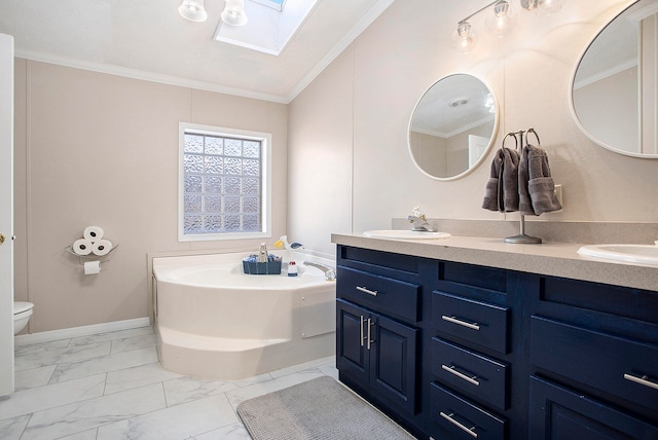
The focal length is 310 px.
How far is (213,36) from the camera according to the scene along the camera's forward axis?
2.63 meters

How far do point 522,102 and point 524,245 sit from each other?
73cm

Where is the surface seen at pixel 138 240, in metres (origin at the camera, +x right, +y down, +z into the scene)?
(-1.95, 0.21, 3.21)

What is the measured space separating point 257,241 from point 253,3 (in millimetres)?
2394

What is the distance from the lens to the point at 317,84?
328 centimetres

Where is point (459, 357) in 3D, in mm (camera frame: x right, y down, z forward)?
(511, 540, 1231)

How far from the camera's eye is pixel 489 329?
44.2 inches

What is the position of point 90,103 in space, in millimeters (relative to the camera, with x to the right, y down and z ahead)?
(-2290, -1123, 3014)

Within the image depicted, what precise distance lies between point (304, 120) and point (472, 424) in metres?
3.12

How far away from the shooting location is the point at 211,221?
3.68 meters

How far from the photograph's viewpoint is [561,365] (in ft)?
3.04

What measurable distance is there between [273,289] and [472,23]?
82.2 inches

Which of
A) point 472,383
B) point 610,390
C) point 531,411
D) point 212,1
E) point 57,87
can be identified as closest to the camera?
point 610,390

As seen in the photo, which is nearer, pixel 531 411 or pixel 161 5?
pixel 531 411

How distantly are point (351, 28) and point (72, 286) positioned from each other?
344 centimetres

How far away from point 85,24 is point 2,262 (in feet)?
6.19

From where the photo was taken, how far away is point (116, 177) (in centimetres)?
312

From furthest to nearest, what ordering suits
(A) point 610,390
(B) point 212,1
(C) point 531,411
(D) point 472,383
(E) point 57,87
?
(E) point 57,87 > (B) point 212,1 > (D) point 472,383 > (C) point 531,411 > (A) point 610,390

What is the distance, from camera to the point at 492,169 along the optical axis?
146 cm

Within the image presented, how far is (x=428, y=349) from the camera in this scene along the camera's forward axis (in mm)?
1382

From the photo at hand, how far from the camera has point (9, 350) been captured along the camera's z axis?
1.88m

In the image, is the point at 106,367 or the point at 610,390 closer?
the point at 610,390

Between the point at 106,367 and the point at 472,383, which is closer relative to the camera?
the point at 472,383
